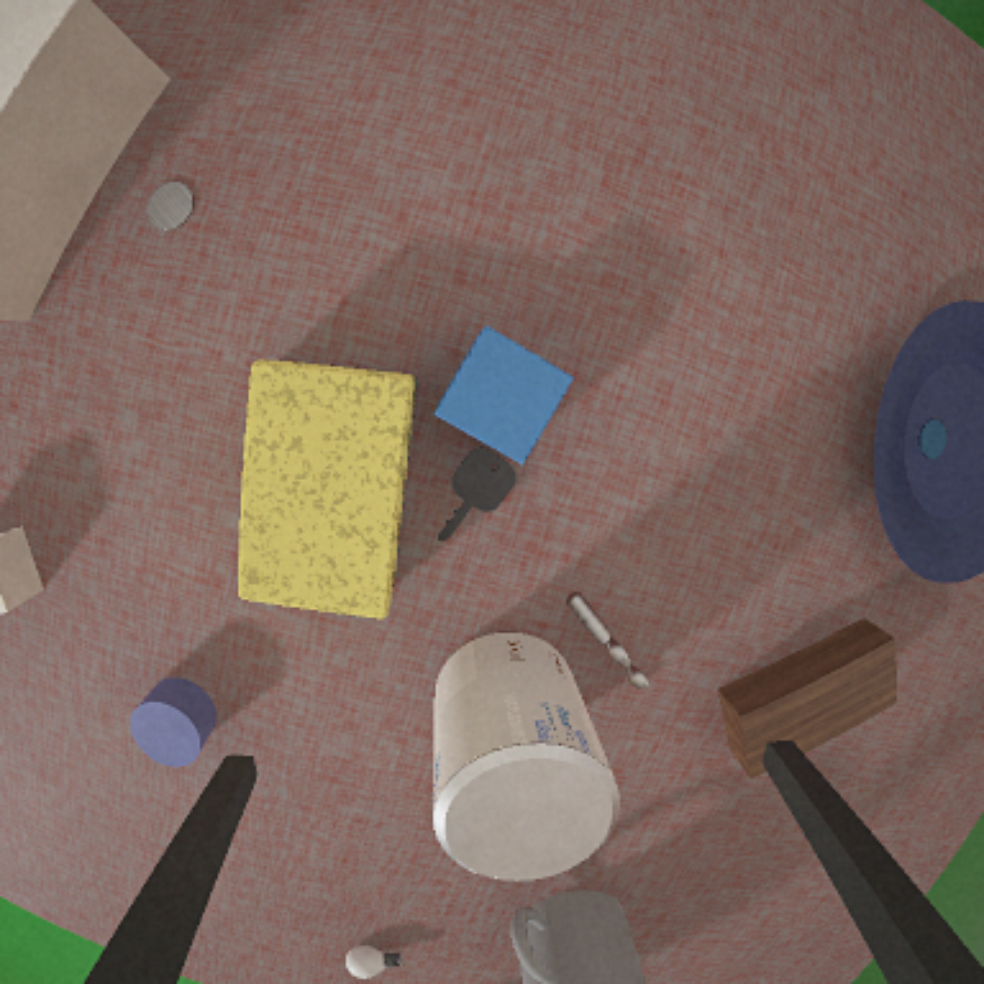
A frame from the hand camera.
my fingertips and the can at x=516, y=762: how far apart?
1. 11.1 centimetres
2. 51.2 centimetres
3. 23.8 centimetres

1

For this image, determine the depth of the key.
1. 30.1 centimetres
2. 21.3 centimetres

1

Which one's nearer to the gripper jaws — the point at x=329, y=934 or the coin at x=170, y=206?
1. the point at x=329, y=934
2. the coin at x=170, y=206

2

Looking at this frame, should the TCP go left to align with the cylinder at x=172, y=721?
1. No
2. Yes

2

